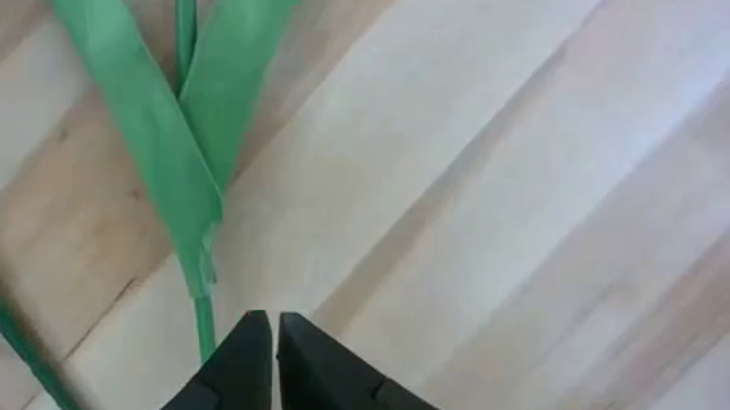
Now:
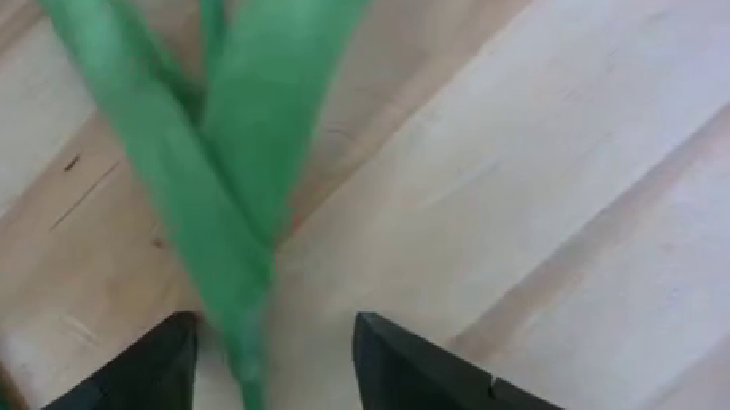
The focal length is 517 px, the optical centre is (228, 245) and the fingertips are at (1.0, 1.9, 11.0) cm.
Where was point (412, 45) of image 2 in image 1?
[317, 28]
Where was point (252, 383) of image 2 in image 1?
[204, 297]
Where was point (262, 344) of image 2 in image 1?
[218, 262]
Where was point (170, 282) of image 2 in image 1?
[146, 226]
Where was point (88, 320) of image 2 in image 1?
[83, 258]
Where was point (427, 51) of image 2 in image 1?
[327, 32]
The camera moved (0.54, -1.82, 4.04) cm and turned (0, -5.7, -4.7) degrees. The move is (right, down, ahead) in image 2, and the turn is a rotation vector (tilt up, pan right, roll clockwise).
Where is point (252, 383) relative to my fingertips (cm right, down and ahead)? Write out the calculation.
In image 1: (204, 297)
Lens distortion: small
Without the rotation = (204, 297) rotated by (0, 5.7, 4.7) degrees = (251, 297)
Parallax in y = 297 - 383 = -86 px
Pixels from centre = 297 - 245 = 52 px
Depth = (focal length × move down - pixels from centre × move ahead) / parallax = (517 × (-1.82) - 52 × 4.04) / (-86) = (-940.94 - 210.08) / (-86) = -1151.02 / (-86) = 13.4 cm
Right of the camera = (x - centre x) × depth / focal length = (252 - 228) × 13.4 / 517 = 0.6 cm
Down from the camera = (y - centre y) × depth / focal length = (383 - 245) × 13.4 / 517 = 3.6 cm
Offset = (right, down, depth) - fingertips = (0.6, 3.6, 13.4) - (1.0, 1.9, 11.0) = (-0.4, 1.7, 2.4) cm
Is that point where the fingertips would close? no
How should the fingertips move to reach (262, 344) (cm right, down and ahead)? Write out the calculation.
In image 1: (218, 262)
Lens distortion: small
Without the rotation = (218, 262) rotated by (0, 5.7, 4.7) degrees = (268, 263)
Parallax in y = 263 - 344 = -81 px
Pixels from centre = 263 - 245 = 18 px
Depth = (focal length × move down - pixels from centre × move ahead) / parallax = (517 × (-1.82) - 18 × 4.04) / (-81) = (-940.94 - 72.72) / (-81) = -1013.66 / (-81) = 12.5 cm
Right of the camera = (x - centre x) × depth / focal length = (262 - 228) × 12.5 / 517 = 0.8 cm
Down from the camera = (y - centre y) × depth / focal length = (344 - 245) × 12.5 / 517 = 2.4 cm
Offset = (right, down, depth) - fingertips = (0.8, 2.4, 12.5) - (1.0, 1.9, 11.0) = (-0.2, 0.5, 1.5) cm
Is that point where the fingertips would close? maybe
